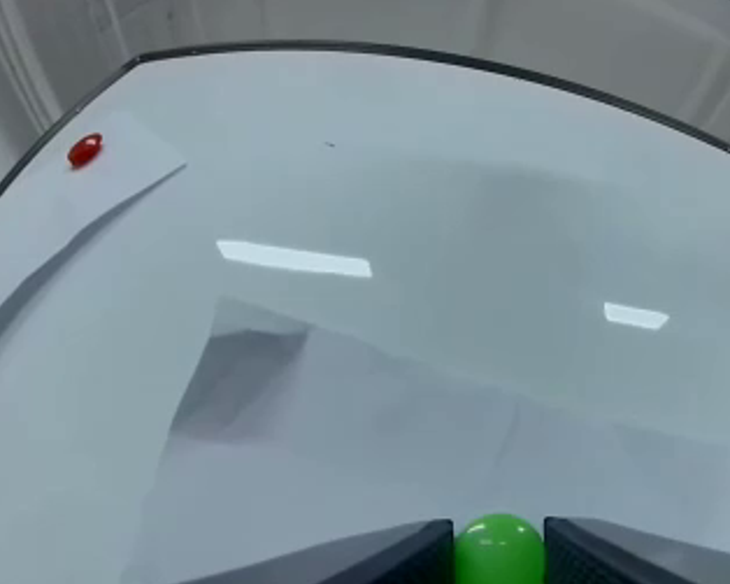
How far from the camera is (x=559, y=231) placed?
15.5 centimetres

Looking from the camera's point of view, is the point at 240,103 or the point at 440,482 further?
the point at 240,103

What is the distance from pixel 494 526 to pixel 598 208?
16.8cm

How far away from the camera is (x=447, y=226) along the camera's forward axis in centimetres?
16.3

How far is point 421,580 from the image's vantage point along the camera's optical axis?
0.247ft

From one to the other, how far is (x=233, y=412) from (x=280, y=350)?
2.8cm

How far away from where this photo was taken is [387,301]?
0.470 feet

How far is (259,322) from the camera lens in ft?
0.480

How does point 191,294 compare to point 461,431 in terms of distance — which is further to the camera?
point 191,294

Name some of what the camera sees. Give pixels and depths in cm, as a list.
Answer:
- green magnet (498, 564): 8.4 cm

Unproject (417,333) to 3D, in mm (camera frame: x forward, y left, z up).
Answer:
(133, -19, -16)

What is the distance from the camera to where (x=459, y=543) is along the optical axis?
0.302 feet

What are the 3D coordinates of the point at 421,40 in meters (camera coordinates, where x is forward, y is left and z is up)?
(0.423, -0.049, 0.327)

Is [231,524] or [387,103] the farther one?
[387,103]

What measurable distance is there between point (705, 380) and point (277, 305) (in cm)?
18.8

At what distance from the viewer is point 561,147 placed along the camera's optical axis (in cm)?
19.5

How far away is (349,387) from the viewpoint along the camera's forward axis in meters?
0.125

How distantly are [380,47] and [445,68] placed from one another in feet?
0.222
